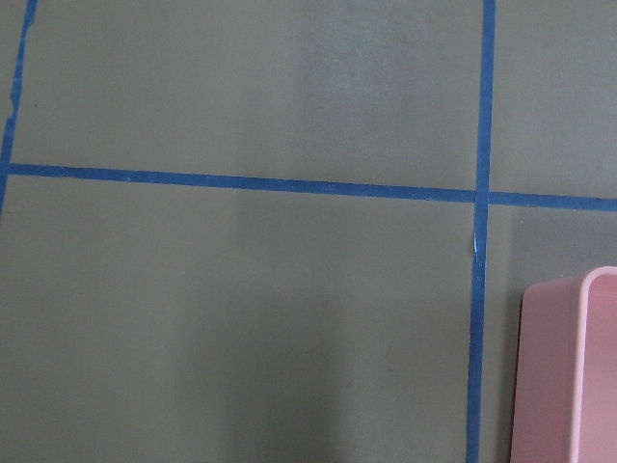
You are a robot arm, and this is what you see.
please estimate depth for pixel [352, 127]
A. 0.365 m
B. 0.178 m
A.

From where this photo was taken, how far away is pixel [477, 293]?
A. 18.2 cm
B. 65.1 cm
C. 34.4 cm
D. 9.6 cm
C.

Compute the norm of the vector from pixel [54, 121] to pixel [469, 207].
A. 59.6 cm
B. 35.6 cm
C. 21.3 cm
B.

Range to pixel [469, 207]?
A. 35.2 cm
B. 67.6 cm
A.

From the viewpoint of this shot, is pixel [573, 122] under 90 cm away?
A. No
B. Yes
B.

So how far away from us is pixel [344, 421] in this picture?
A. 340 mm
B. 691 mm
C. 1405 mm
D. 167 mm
A.

